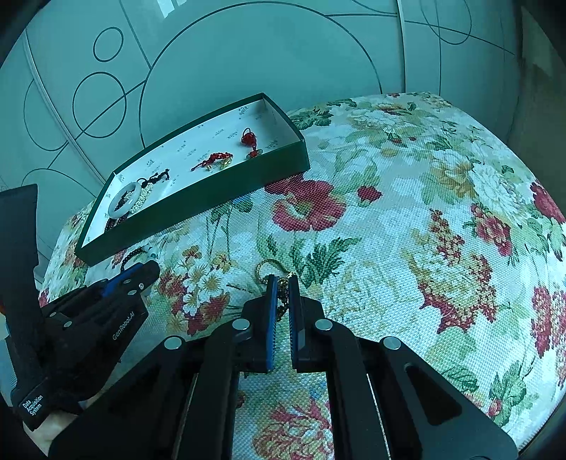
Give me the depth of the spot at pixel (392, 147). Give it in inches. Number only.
8.2

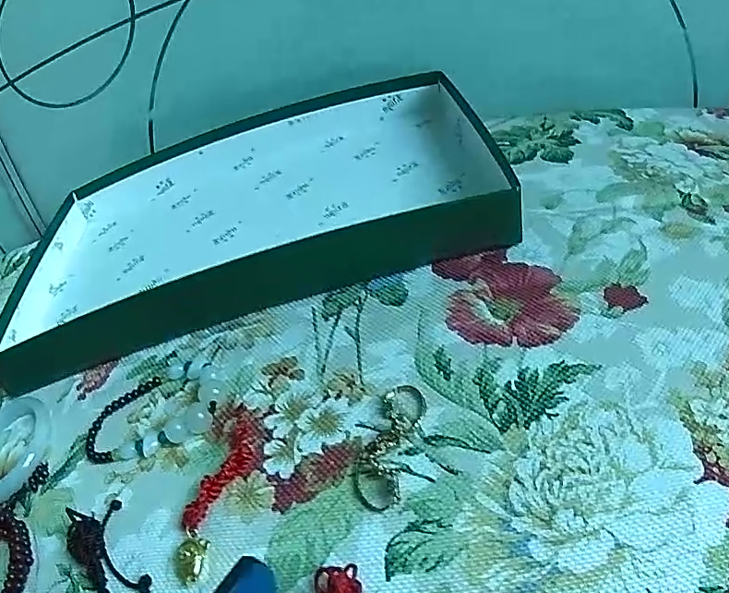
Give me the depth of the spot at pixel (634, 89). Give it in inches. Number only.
17.5

